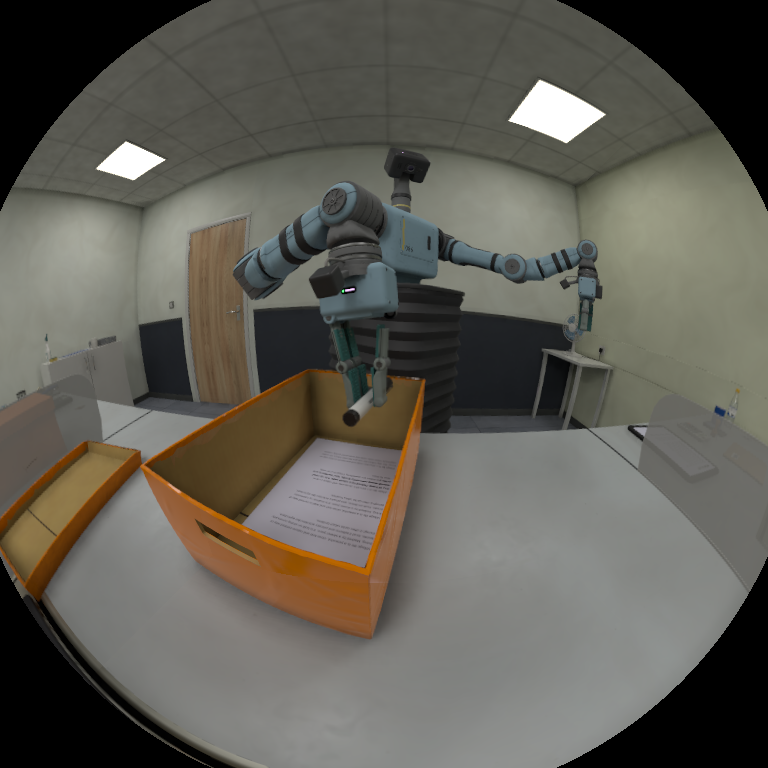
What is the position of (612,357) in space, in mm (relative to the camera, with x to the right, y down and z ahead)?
(2070, -240, 1632)

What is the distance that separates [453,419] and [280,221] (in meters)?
2.544

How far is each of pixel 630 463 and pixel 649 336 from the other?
174.4 centimetres

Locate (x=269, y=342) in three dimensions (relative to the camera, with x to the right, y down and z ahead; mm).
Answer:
(-1112, -403, 2273)

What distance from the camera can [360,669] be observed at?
125 millimetres

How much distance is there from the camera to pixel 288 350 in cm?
229.6

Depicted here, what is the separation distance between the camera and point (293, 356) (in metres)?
2.313

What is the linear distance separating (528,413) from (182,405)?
13.100ft

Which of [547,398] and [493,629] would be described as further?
[547,398]

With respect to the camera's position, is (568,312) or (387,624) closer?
(387,624)

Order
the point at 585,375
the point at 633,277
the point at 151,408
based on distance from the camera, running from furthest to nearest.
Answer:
the point at 151,408
the point at 585,375
the point at 633,277

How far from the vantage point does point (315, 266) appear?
206.1 cm

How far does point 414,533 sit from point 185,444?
0.313 metres

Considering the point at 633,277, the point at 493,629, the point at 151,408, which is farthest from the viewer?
the point at 151,408

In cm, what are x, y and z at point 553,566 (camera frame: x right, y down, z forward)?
(22.4, 24.1, 22.0)

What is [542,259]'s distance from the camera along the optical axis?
571mm

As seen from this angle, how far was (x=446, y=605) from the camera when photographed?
0.649ft

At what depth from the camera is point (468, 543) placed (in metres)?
0.285

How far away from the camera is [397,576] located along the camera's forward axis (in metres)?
0.240

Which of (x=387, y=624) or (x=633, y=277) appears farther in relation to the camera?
(x=633, y=277)

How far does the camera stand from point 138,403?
2.270m

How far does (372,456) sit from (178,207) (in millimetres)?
3526

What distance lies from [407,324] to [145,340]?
3.632 m
